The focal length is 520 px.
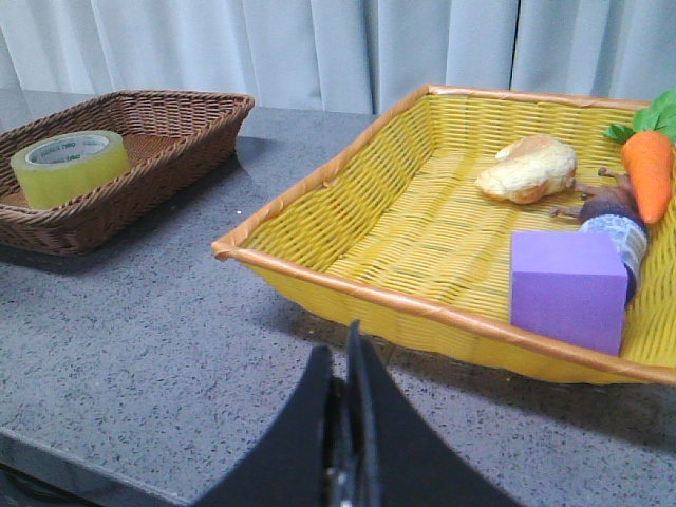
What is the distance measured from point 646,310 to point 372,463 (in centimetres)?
31.7

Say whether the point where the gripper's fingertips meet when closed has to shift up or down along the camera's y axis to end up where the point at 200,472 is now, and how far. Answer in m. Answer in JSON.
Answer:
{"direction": "down", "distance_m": 0.094}

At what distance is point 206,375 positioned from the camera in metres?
0.348

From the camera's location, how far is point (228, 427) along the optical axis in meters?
0.311

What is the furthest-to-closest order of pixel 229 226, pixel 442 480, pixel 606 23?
pixel 606 23
pixel 229 226
pixel 442 480

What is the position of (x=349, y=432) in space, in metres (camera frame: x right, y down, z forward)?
(0.003, 0.037, 0.101)

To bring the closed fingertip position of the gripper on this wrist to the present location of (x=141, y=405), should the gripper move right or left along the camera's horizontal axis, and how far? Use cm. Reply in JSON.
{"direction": "left", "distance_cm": 12.5}

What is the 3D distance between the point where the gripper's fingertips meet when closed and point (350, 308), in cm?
21.5

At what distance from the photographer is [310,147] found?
68.9 centimetres

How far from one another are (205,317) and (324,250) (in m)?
0.108

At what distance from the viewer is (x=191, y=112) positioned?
2.302ft

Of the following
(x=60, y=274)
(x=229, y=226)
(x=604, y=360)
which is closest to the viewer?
(x=604, y=360)

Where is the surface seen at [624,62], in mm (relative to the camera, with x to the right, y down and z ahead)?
(357, -220, 647)

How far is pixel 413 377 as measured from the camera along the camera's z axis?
335 mm

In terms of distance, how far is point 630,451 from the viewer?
281 mm

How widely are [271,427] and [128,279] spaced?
406mm

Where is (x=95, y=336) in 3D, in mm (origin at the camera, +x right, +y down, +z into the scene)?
(-177, 71, 389)

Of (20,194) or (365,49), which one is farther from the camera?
(365,49)

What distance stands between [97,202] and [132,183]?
0.045 metres

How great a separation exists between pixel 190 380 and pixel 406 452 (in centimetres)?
29.8

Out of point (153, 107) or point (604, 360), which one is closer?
point (604, 360)

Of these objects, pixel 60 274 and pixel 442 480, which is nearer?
pixel 442 480

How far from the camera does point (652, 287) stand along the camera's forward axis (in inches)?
13.47

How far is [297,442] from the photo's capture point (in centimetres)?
7.6

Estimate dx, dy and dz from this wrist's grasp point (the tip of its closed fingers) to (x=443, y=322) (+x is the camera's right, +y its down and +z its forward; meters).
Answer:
(0.056, 0.013, 0.169)

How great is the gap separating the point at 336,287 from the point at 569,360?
13.0cm

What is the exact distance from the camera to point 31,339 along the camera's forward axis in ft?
1.283
